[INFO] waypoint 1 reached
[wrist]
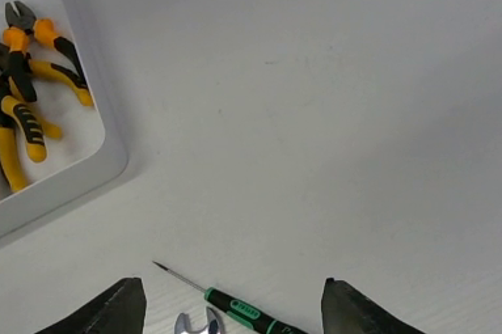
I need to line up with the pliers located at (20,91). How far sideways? left: 0.17 m
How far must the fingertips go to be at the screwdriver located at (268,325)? 0.16 m
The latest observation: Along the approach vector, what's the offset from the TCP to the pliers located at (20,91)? 0.26 m
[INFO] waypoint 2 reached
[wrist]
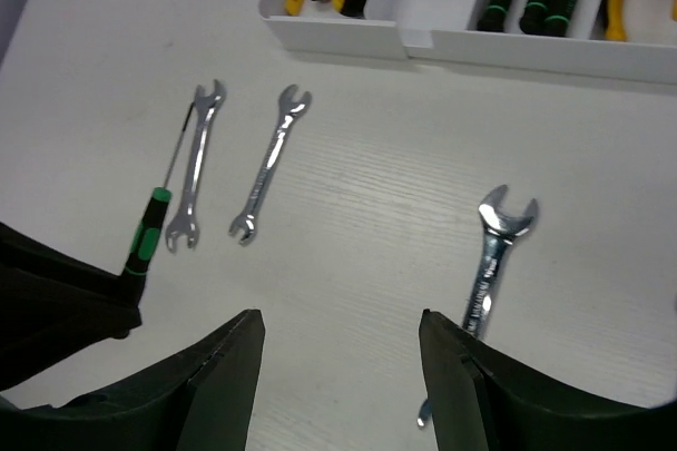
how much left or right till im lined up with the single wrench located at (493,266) right: 0.11 m
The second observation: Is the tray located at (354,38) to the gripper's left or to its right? right
